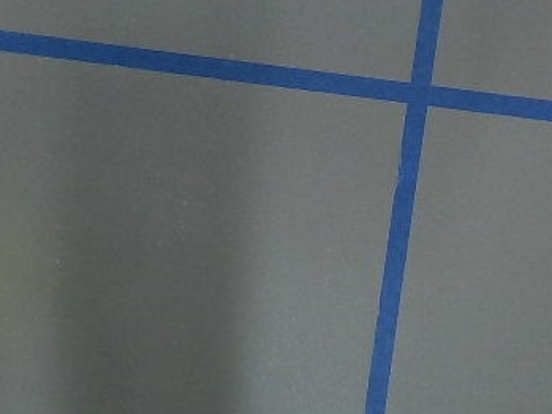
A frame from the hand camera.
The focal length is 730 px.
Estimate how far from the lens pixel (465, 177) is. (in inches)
About 14.0 in.
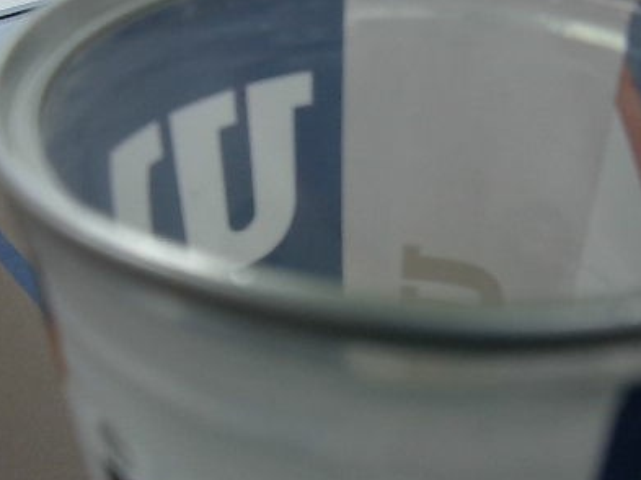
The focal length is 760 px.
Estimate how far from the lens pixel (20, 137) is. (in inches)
About 4.8 in.
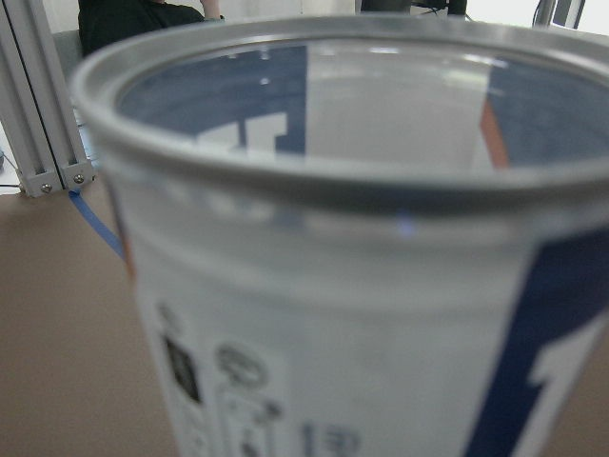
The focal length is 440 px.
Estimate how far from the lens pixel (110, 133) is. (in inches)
About 3.8 in.
